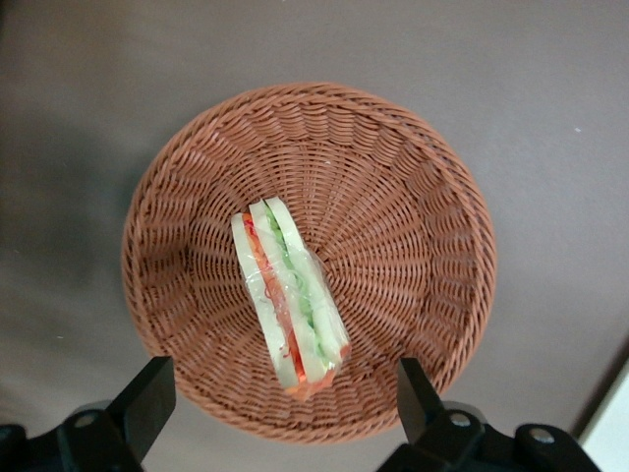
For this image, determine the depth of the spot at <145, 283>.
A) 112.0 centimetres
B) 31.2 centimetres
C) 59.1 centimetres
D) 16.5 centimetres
B
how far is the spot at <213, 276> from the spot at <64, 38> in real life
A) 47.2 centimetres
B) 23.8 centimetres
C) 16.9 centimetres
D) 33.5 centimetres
B
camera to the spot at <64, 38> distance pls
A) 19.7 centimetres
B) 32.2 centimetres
B
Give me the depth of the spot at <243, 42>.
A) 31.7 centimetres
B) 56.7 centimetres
A
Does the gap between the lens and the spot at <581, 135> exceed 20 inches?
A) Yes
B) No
B
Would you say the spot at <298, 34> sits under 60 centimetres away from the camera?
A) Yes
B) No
A
